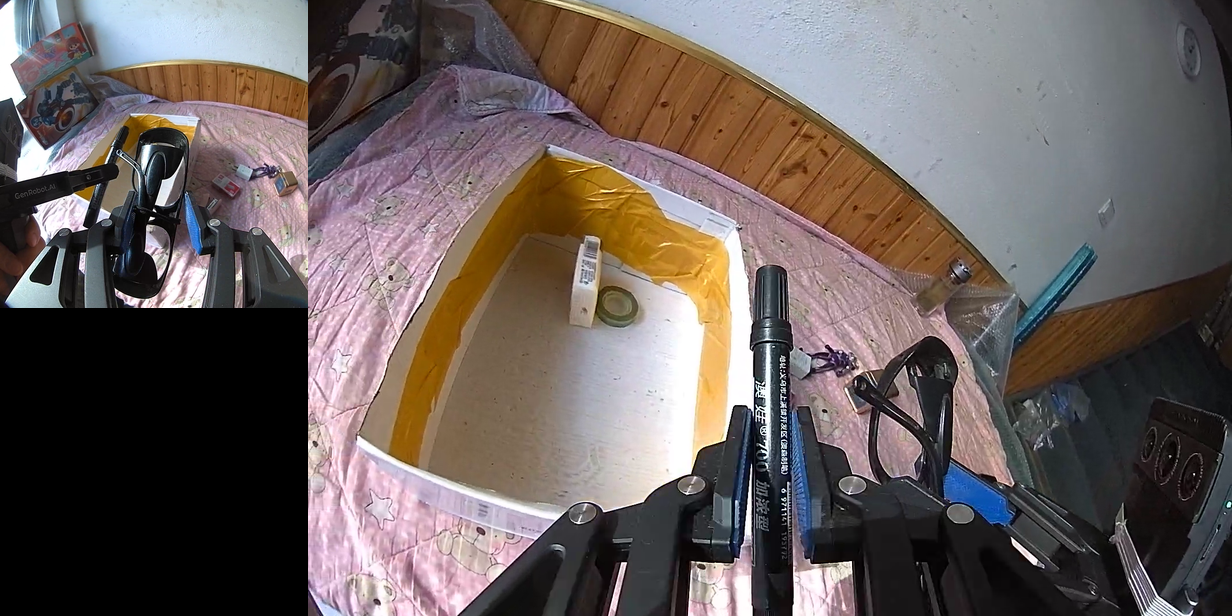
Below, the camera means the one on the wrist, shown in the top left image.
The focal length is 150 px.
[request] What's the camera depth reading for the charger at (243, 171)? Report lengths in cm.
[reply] 33.1
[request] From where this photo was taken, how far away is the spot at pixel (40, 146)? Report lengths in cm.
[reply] 62.2
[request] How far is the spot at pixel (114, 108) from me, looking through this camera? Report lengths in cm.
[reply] 78.1
